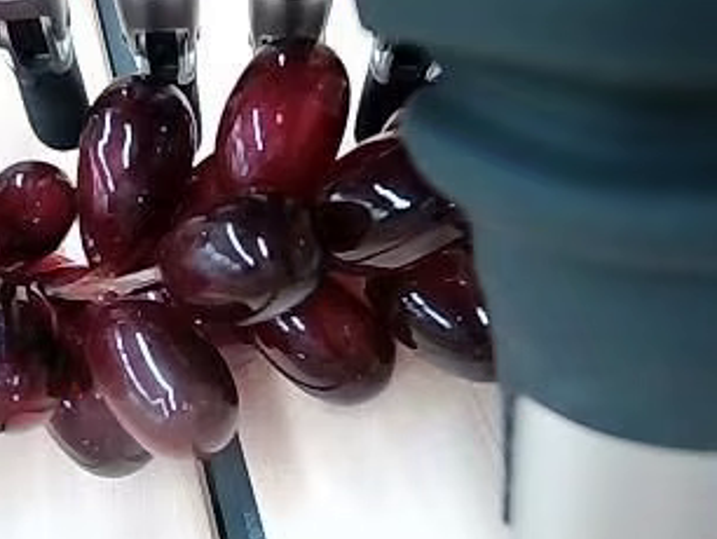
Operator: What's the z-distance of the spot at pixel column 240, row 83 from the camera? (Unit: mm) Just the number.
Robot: 140
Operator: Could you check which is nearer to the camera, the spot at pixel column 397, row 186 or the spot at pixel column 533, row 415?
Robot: spot at pixel column 533, row 415
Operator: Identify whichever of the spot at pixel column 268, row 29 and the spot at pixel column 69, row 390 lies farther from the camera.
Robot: spot at pixel column 268, row 29
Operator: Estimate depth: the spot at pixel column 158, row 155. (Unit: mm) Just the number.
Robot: 137
